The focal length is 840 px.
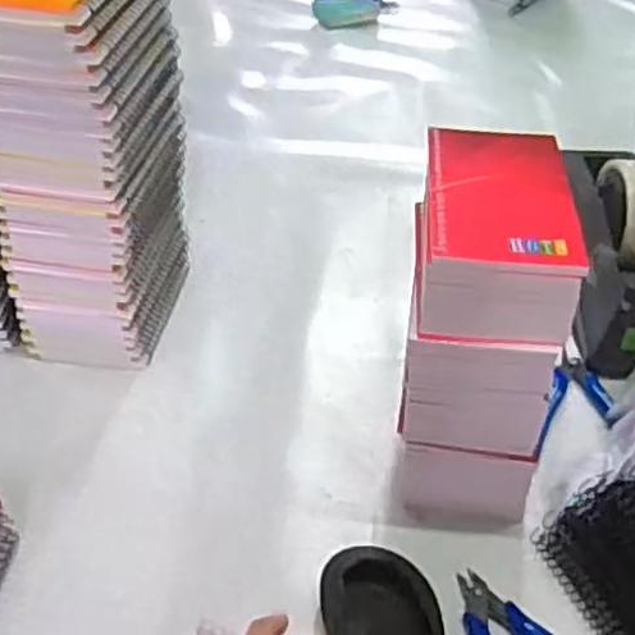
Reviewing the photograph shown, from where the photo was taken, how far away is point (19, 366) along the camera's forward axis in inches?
25.73

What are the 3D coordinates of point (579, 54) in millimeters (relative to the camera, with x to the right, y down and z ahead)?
(335, -338, 1040)

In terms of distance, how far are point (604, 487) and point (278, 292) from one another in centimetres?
31.3

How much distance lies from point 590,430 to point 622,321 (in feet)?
0.281

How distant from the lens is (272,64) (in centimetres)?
101.4

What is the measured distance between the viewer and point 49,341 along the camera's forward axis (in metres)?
0.646

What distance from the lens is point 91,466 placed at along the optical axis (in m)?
0.591

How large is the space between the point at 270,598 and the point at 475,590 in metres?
0.124

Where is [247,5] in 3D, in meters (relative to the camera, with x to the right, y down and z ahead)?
(-0.094, -0.418, 1.114)

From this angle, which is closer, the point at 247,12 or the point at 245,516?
the point at 245,516

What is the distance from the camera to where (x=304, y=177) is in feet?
2.826

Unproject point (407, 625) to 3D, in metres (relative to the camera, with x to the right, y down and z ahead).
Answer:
(0.051, 0.174, 0.481)

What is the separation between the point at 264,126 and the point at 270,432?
433mm

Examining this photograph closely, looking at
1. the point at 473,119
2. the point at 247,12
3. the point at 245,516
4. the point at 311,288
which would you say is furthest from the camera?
the point at 247,12

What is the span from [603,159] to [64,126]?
43.3 centimetres

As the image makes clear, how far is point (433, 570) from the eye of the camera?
528 millimetres

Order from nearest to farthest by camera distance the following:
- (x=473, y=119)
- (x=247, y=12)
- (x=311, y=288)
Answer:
(x=311, y=288), (x=473, y=119), (x=247, y=12)

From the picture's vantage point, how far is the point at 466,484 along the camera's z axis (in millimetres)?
544

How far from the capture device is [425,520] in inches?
21.74

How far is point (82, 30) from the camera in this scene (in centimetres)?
48.9

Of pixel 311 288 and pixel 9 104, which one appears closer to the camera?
pixel 9 104

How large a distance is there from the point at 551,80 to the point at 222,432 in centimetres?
65.0

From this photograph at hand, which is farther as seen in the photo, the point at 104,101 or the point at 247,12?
the point at 247,12
